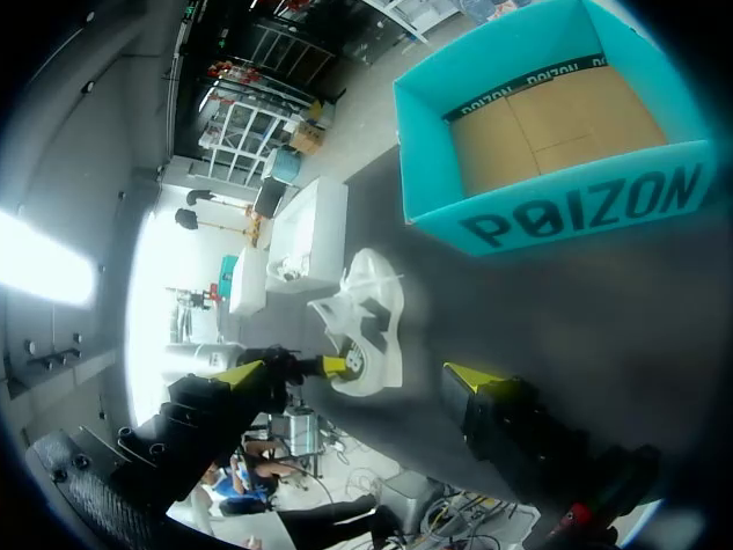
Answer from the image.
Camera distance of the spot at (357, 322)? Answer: Maybe 41.5 centimetres.
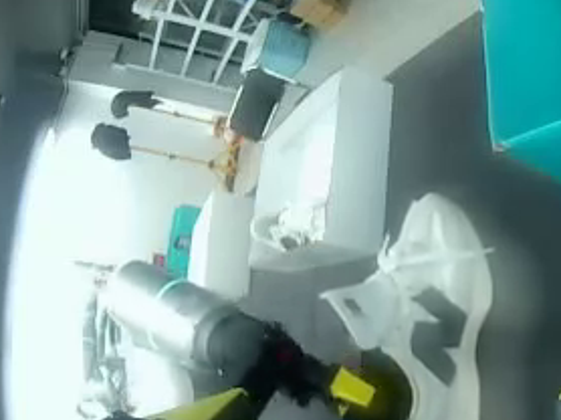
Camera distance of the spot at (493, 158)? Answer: Maybe 43.1 centimetres.
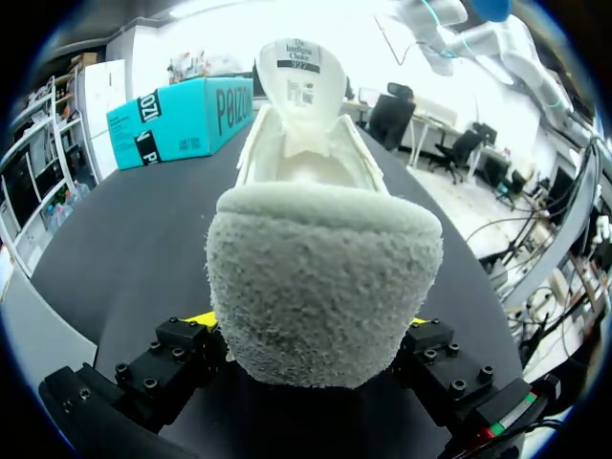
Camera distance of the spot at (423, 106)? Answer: Maybe 244.9 centimetres.
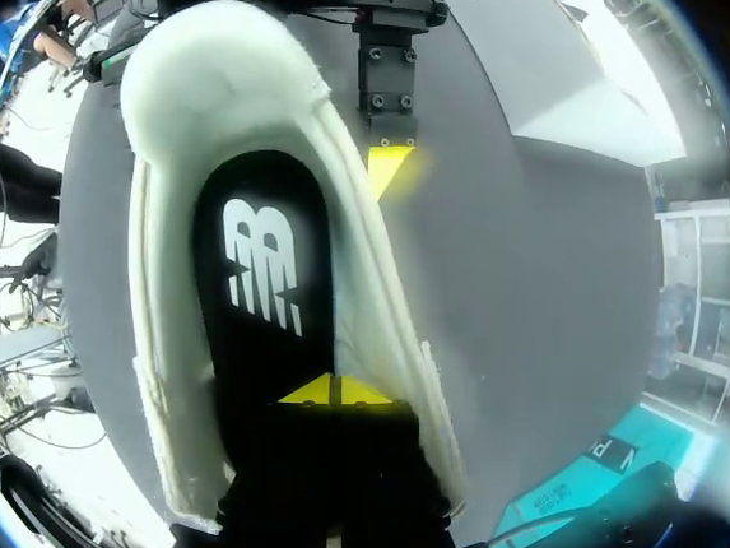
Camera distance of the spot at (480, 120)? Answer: Maybe 15.8 centimetres.
